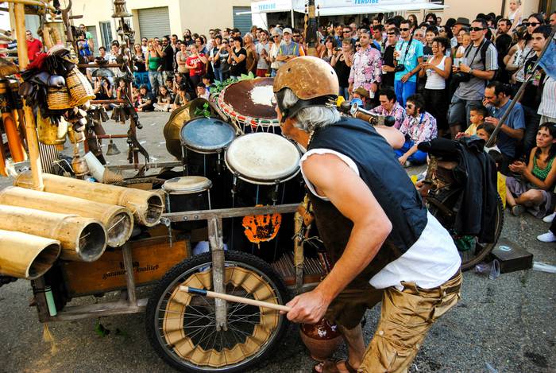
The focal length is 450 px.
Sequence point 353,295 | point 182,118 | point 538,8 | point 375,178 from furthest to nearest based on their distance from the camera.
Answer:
point 538,8, point 182,118, point 353,295, point 375,178

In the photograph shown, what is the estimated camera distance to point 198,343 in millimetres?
2932

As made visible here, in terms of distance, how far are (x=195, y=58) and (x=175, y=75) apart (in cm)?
119

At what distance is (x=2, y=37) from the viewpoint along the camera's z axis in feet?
9.95

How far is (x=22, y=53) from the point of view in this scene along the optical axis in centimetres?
266

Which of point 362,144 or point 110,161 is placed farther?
point 110,161

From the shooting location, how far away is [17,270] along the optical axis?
2160 mm

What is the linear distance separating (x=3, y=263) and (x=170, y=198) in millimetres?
1022

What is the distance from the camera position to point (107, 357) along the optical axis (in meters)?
3.13

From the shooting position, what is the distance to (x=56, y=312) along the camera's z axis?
2.76m

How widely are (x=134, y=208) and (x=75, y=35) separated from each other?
362 cm

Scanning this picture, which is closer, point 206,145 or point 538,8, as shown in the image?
point 206,145

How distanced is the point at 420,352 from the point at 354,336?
79 centimetres

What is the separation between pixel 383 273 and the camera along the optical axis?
7.06 ft

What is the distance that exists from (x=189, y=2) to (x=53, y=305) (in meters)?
18.9

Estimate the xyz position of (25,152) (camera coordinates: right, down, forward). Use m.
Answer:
(-1.67, -0.23, 2.99)

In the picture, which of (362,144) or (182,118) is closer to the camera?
(362,144)

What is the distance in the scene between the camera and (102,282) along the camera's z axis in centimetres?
293

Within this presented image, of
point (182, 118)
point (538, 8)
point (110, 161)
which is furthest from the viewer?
point (538, 8)

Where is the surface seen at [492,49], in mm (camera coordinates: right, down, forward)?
(3154, -2013, 6664)

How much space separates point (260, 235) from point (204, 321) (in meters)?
0.75

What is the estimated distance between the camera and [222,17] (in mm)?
20188

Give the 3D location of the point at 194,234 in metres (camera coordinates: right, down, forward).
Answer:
(-0.62, 0.35, 3.35)
